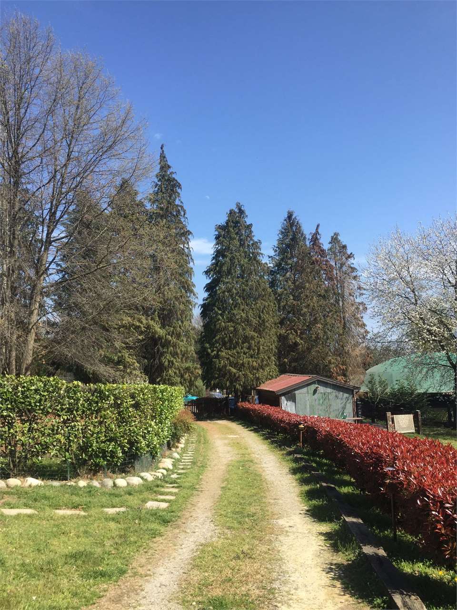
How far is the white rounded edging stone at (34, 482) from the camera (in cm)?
799.2
